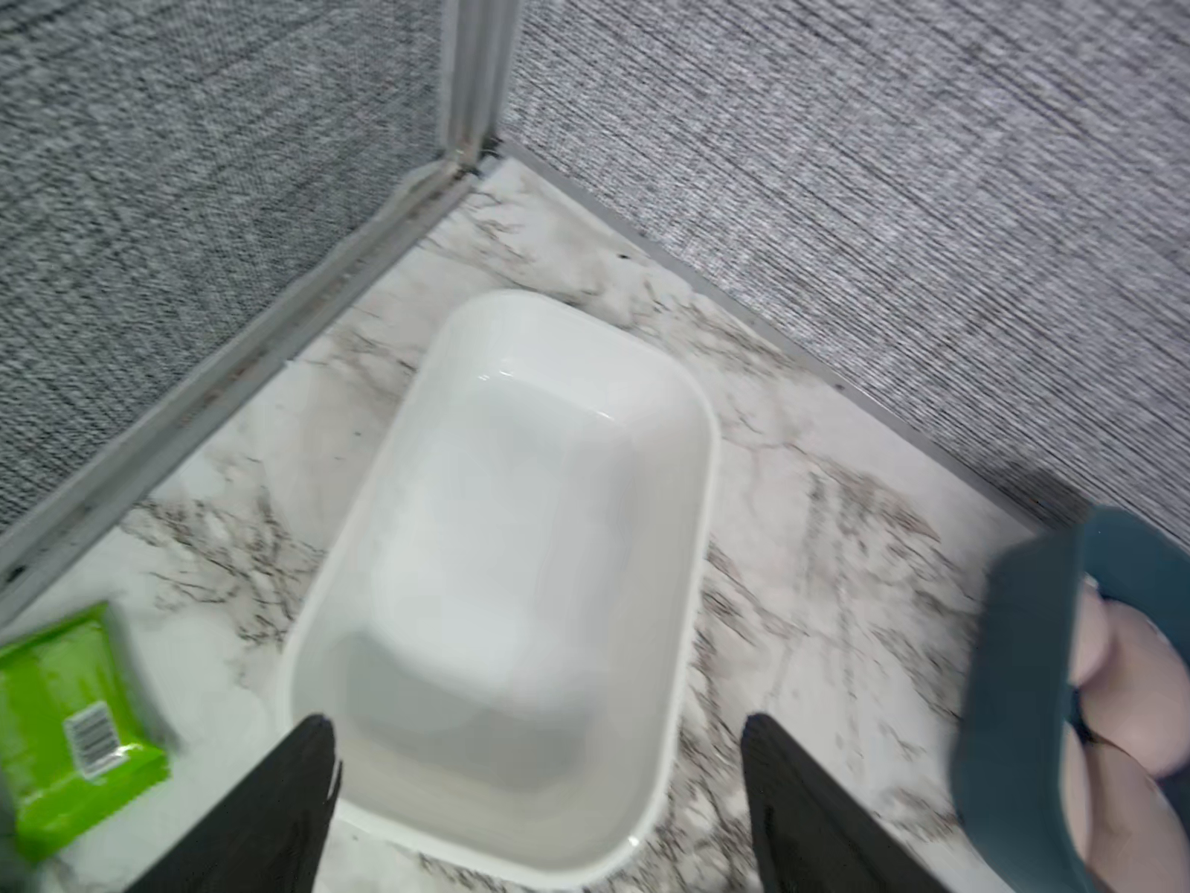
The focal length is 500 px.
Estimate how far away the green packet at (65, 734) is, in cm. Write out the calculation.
Real size ≈ 7.8 cm
Opposite edges: (27, 636), (99, 822)
Apparent size = √((99 - 27)² + (822 - 636)²) = 199 px
Depth = focal length × real size / apparent size = 500 × 7.8 / 199 = 19.6 cm
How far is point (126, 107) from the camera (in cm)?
22.1
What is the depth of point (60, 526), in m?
0.27
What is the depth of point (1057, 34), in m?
0.26
